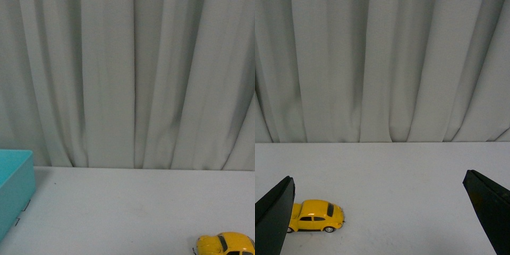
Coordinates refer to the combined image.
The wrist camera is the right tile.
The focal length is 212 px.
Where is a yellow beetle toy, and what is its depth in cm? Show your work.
Location: (316, 213)
Edges: (315, 199), (316, 230)
Size in pixels = √((316 − 315)² + (230 − 199)²) = 31 px
True size ≈ 4.9 cm
Distance = focal length × true size / size in pixels = 212 × 4.9 / 31 = 33.5 cm
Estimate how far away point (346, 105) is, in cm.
50.9
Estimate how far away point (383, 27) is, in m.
0.388
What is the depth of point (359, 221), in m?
0.381
